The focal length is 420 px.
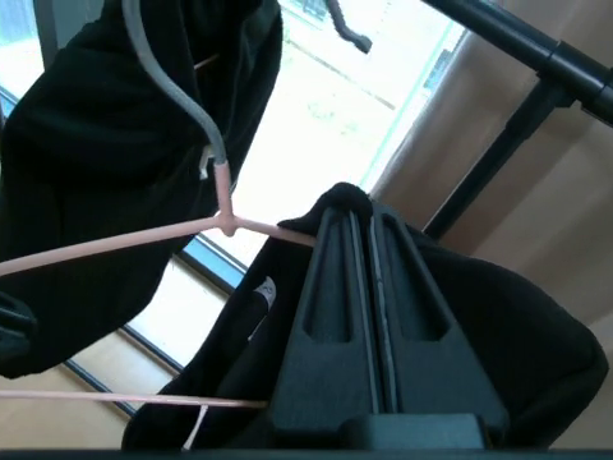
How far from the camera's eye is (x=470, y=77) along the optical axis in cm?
49.7

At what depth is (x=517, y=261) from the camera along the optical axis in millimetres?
623

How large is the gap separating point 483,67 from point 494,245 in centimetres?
27.8

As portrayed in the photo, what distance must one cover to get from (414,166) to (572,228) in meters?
0.237

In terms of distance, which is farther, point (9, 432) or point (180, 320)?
point (180, 320)

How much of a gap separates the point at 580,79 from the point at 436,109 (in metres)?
0.278

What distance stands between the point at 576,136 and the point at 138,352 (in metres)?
1.161

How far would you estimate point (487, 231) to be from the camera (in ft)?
2.039

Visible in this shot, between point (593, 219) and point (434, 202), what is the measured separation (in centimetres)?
21.3

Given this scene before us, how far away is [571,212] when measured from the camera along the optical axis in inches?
21.22

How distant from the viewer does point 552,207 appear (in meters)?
0.551

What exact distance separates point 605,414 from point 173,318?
110.8 centimetres

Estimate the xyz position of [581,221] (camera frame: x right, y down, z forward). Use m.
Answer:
(0.378, -0.011, 0.538)

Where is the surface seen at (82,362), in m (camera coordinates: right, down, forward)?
(-0.593, 0.351, 1.108)

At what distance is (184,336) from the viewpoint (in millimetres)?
1254

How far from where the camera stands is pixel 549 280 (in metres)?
0.606

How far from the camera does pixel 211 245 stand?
4.689ft

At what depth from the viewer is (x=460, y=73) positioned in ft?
1.650

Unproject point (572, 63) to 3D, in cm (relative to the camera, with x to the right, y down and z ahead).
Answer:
(18.9, -11.8, 27.8)
